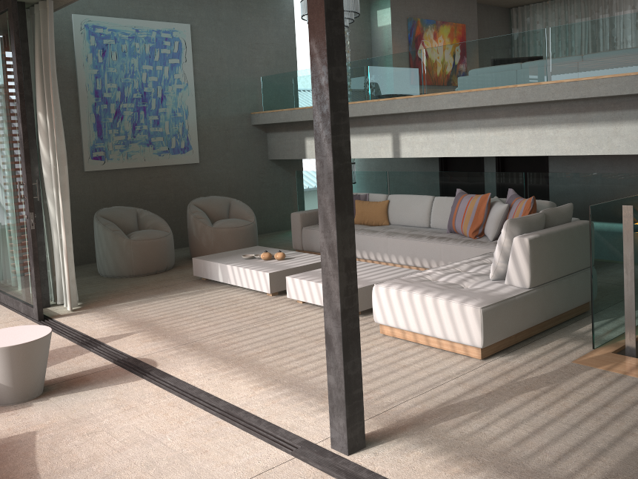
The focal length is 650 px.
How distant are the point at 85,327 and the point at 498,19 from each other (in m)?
12.2

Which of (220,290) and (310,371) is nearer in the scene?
(310,371)

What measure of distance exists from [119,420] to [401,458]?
167 cm

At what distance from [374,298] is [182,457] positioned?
2.04 metres

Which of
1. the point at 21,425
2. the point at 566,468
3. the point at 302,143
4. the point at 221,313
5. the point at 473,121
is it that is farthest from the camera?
the point at 302,143

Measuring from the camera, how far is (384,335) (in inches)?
199

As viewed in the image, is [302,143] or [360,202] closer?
[360,202]

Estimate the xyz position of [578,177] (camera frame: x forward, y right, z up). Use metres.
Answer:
(7.22, 2.90, 0.69)

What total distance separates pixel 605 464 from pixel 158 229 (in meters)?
6.33

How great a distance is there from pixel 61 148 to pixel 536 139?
486 cm

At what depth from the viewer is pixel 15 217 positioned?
628cm

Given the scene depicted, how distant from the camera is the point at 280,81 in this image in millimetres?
10015

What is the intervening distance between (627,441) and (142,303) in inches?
182

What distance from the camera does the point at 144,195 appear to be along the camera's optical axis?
367 inches

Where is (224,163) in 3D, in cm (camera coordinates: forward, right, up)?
(1012, -147, 118)

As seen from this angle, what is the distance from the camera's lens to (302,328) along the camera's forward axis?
17.6 feet

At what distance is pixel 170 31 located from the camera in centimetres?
929

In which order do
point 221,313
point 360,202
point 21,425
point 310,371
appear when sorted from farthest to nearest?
point 360,202 > point 221,313 > point 310,371 > point 21,425

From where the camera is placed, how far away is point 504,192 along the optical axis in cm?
797

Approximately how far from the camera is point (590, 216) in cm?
432

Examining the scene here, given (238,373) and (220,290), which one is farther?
(220,290)

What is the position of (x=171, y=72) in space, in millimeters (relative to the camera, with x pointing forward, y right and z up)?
(9367, -2134, 2415)

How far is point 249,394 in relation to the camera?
406cm
